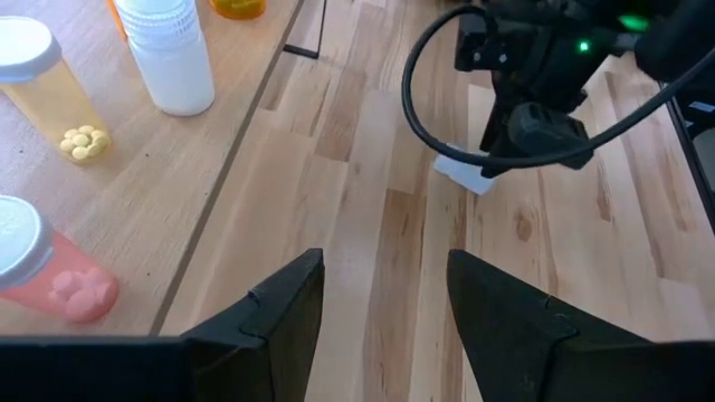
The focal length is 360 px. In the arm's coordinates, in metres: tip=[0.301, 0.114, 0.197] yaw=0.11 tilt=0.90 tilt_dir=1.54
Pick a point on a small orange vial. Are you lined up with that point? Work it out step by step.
Small orange vial: pixel (56, 280)
Going straight down, the gripper lands at: (329, 361)
Gap right in the picture ≈ -0.106 m
Gap up in the picture ≈ -0.001 m
Picture right, in the arm's axes = (cos(yaw), sin(yaw)) = (cos(0.11), sin(0.11)) = (0.994, 0.110)
Picture up, in the arm's axes = (-sin(yaw), cos(yaw)) = (-0.110, 0.994)
Move = gap right × picture right + gap up × picture up = -0.106 × (0.994, 0.110) + (-0.001) × (-0.110, 0.994) = (-0.105, -0.013) m
New position = tip + move = (0.301, 0.114) + (-0.105, -0.013) = (0.196, 0.101) m
Distance to move = √((-0.105)² + (-0.013)²) = 0.106 m
Lined up (within 0.02 m)? 0.106 ≥ 0.02, so no
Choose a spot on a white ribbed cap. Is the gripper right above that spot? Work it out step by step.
White ribbed cap: pixel (26, 229)
Going straight down, the gripper lands at: (329, 361)
Gap right in the picture ≈ -0.104 m
Gap up in the picture ≈ 0.006 m
Picture right, in the arm's axes = (cos(yaw), sin(yaw)) = (cos(0.11), sin(0.11)) = (0.994, 0.110)
Picture up, in the arm's axes = (-sin(yaw), cos(yaw)) = (-0.110, 0.994)
Move = gap right × picture right + gap up × picture up = -0.104 × (0.994, 0.110) + 0.006 × (-0.110, 0.994) = (-0.104, -0.005) m
New position = tip + move = (0.301, 0.114) + (-0.104, -0.005) = (0.197, 0.109) m
Distance to move = √((-0.104)² + (-0.005)²) = 0.104 m
Lined up (within 0.02 m)? 0.104 ≥ 0.02, so no
